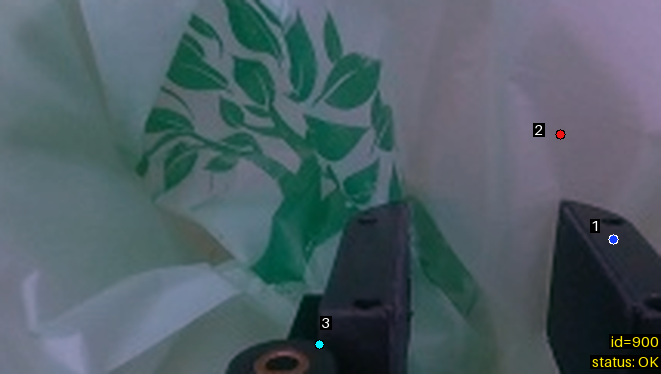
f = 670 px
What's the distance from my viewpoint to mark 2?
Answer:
about 88 mm
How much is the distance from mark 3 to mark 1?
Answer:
about 41 mm
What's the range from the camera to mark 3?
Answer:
about 70 mm
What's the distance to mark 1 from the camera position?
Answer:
about 83 mm
